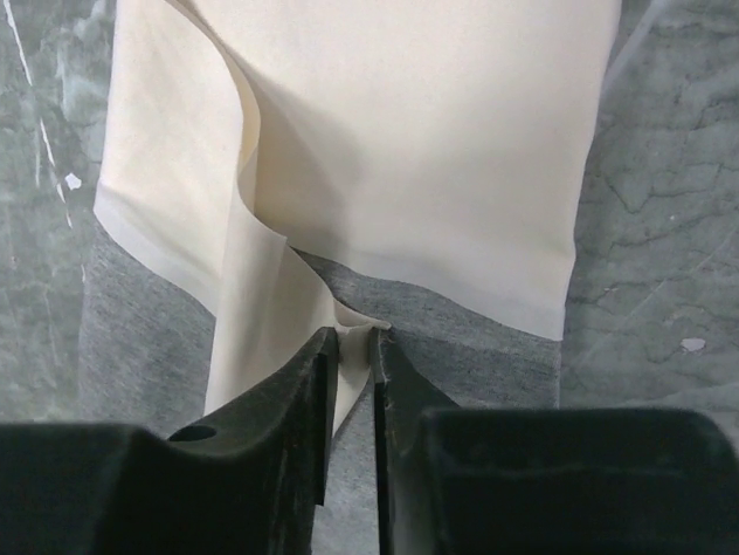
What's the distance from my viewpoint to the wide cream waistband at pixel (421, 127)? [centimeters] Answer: The wide cream waistband at pixel (421, 127) sits about 11.9 centimeters away.
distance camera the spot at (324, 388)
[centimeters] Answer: The spot at (324, 388) sits about 13.0 centimeters away.
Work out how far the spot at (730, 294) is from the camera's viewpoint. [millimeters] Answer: Looks like 105 millimeters.
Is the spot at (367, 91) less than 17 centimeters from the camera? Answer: Yes.
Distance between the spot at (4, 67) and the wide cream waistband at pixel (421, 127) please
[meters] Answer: It's about 0.155 meters.
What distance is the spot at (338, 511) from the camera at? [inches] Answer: That's 7.9 inches.
